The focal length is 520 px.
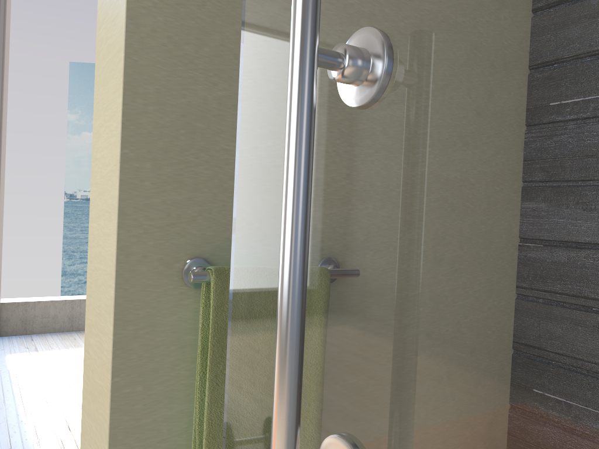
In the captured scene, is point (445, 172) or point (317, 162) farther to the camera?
point (317, 162)

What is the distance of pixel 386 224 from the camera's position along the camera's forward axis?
0.93 feet

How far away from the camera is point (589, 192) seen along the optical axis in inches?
7.5

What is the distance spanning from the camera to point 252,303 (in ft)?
1.37

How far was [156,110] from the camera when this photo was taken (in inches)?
28.5

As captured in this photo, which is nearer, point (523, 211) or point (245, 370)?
point (523, 211)

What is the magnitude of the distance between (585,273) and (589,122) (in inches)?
2.2

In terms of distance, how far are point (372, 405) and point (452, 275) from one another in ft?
0.31

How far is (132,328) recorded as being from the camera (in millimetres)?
719

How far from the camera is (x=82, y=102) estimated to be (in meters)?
32.5

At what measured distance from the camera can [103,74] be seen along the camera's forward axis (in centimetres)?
81

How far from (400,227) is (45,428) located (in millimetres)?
2611

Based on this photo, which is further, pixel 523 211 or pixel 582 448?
pixel 523 211

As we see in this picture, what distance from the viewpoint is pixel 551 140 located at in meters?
0.20

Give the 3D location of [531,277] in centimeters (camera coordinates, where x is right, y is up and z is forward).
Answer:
(9, -2, 21)

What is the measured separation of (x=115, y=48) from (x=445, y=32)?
61 centimetres

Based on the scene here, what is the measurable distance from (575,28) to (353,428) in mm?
233

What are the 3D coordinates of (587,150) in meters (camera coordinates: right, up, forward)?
(0.11, 0.03, 0.19)

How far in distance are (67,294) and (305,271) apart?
35872 mm

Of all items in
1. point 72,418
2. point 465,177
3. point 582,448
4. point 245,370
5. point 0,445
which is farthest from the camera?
point 72,418

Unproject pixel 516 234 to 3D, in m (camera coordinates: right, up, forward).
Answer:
(0.09, 0.00, 0.22)

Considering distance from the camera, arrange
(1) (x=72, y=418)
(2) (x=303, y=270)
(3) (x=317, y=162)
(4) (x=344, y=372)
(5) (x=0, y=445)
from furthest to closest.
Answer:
(1) (x=72, y=418) > (5) (x=0, y=445) > (3) (x=317, y=162) > (4) (x=344, y=372) > (2) (x=303, y=270)

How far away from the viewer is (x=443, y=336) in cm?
25
